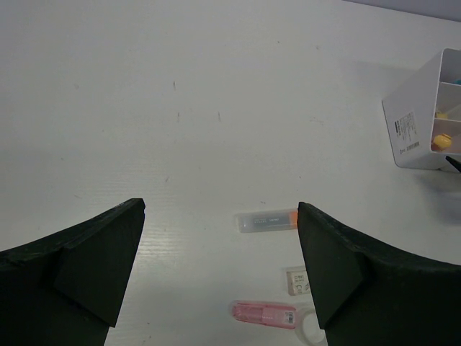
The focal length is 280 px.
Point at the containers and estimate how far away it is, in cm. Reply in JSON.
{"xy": [414, 126], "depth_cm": 46.3}
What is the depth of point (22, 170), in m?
0.359
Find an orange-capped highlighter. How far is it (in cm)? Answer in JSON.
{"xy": [268, 220], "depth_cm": 40.4}
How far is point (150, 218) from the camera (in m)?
0.376
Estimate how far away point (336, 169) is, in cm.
46.8
